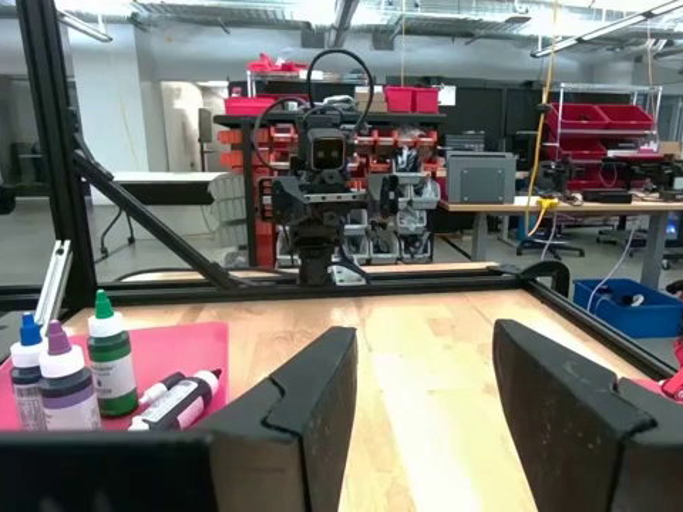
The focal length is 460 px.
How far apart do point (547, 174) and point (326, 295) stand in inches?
89.62

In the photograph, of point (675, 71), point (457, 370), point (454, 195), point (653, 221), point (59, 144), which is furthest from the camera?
point (675, 71)

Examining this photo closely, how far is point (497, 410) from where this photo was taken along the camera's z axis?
43.2cm

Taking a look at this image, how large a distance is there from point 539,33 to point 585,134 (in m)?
2.126

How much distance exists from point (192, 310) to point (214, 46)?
462.1 cm

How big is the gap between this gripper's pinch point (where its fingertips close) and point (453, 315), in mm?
580

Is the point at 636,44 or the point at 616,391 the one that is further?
the point at 636,44

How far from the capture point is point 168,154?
4.725 metres

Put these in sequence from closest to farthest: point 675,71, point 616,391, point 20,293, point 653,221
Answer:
point 616,391 < point 20,293 < point 653,221 < point 675,71

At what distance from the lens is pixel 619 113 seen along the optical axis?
2.953 metres

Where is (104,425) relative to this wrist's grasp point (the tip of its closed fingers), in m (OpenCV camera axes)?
(-0.231, 0.133, 0.319)

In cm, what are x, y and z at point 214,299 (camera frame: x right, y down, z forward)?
(-20.2, 7.0, 75.5)

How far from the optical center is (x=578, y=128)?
2851 mm

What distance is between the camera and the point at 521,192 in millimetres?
2487

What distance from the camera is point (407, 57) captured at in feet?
14.912

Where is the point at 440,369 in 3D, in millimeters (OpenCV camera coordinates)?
(113, 129, 514)

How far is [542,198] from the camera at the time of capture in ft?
7.750

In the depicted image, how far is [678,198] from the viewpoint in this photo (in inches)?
97.12

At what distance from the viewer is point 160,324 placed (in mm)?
661

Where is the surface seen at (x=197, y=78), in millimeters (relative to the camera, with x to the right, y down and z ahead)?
(-1427, -1764, 4711)

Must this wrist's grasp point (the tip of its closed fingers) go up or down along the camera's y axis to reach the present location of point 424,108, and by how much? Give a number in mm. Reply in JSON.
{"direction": "up", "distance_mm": 745}

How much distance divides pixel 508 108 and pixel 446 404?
155.84 inches

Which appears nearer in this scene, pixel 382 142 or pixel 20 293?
pixel 20 293

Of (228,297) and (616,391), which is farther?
(228,297)

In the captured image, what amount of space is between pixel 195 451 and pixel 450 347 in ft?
1.830

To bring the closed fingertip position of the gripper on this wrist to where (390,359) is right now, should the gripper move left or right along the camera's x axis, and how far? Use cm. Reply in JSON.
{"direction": "right", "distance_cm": 3.9}

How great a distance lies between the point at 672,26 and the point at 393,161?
3.928m
